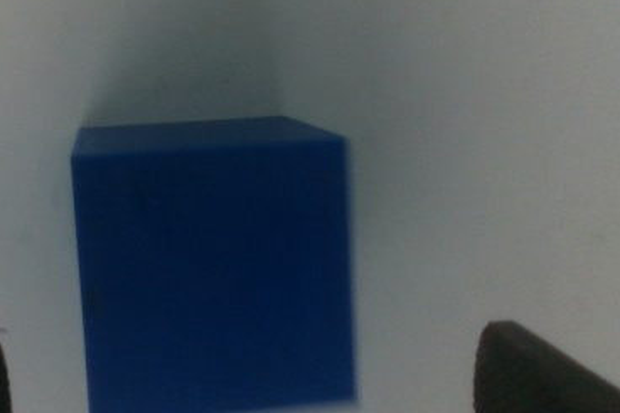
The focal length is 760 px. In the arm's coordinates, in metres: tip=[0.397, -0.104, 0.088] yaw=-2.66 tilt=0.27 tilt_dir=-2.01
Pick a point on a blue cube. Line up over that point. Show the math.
Blue cube: pixel (216, 275)
Going straight down, the gripper lands at: (212, 339)
Error right in the image ≈ 0.002 m
Error up in the image ≈ 0.012 m
Image right, in the arm's axes = (cos(yaw), sin(yaw)) = (cos(-2.66), sin(-2.66)) = (-0.886, -0.463)
Image up, in the arm's axes = (-sin(yaw), cos(yaw)) = (0.463, -0.886)
Move = error right × image right + error up × image up = 0.002 × (-0.886, -0.463) + 0.012 × (0.463, -0.886) = (0.004, -0.012) m
Goal = tip + move = (0.397, -0.104) + (0.004, -0.012) = (0.401, -0.116) m
Length of the move = √(0.004² + (-0.012)²) = 0.013 m
Lined up before the move (within 0.02 m)? 0.013 < 0.02, so yes
